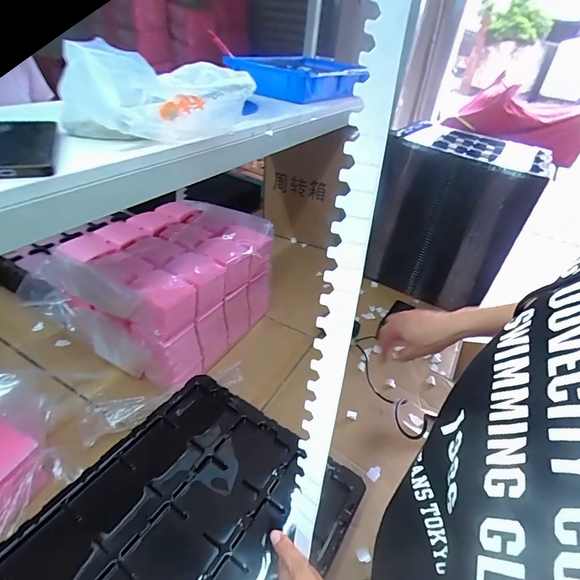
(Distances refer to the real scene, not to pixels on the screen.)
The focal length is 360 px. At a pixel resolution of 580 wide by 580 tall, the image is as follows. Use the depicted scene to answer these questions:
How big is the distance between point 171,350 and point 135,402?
100 millimetres

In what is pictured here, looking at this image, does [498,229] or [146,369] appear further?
[498,229]

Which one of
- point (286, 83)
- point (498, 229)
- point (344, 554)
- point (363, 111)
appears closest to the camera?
point (363, 111)

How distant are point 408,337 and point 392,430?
0.220 m

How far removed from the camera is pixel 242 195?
1.260 metres

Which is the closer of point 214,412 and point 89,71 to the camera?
point 89,71

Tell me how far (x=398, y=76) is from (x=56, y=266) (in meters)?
0.627

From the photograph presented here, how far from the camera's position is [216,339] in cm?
74.7

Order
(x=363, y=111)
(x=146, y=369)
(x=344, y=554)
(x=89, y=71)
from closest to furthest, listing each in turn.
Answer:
(x=363, y=111), (x=89, y=71), (x=344, y=554), (x=146, y=369)

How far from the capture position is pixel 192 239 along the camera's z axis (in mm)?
721

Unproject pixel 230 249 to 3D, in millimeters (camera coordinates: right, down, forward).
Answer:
(-118, -81, 716)

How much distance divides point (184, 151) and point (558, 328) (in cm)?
44.3

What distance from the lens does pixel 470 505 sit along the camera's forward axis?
216 mm

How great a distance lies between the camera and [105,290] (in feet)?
1.974

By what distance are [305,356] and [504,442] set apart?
59.6 centimetres

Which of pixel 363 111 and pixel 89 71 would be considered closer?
pixel 363 111

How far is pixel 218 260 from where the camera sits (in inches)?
27.24

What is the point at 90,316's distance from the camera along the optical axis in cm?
67.1

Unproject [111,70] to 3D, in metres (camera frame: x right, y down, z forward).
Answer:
(-0.202, -0.249, 0.410)

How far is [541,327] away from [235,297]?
0.583 meters

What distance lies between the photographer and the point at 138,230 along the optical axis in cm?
75.3

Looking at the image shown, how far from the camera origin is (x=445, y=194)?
2.827 ft

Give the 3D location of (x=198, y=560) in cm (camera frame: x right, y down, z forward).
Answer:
(-11.8, 35.1, 47.0)
